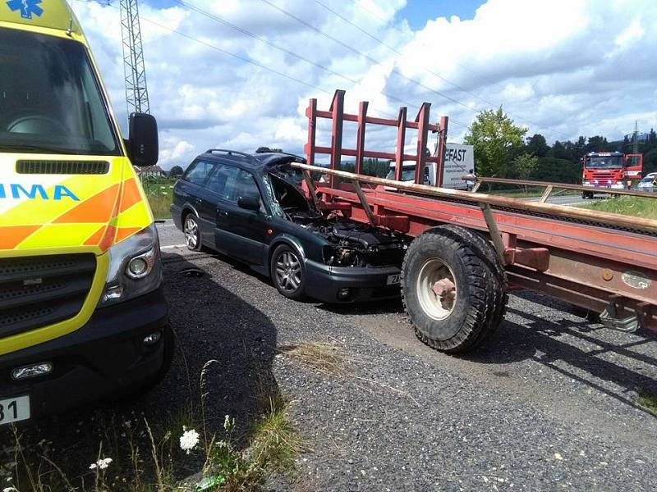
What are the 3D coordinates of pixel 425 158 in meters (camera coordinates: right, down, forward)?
(1.68, -1.51, 8.66)

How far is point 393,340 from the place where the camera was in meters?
4.95

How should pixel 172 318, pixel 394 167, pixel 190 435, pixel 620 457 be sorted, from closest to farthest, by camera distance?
pixel 190 435 → pixel 620 457 → pixel 172 318 → pixel 394 167

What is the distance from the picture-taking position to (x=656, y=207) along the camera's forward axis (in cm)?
1669

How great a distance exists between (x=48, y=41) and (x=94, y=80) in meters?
0.42

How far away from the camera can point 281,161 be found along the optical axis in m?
7.27

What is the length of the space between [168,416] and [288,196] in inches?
165

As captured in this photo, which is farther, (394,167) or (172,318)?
(394,167)

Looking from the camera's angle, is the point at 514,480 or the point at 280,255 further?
the point at 280,255

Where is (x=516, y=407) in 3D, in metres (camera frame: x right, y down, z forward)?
(1.40, 1.20, 3.72)

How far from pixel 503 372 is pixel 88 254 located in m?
3.45

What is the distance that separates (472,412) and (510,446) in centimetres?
42

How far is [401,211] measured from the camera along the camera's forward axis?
560 cm

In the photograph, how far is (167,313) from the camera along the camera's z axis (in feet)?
9.93

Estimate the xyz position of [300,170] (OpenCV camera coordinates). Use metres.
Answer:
(-0.39, -1.08, 7.14)

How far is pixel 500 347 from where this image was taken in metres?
4.94

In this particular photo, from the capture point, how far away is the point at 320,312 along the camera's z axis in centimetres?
566

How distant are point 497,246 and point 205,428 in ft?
9.00

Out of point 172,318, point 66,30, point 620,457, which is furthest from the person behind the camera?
point 172,318

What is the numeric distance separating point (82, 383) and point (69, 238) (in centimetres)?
76

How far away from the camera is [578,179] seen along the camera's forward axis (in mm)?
56188

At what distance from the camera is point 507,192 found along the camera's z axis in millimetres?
18672
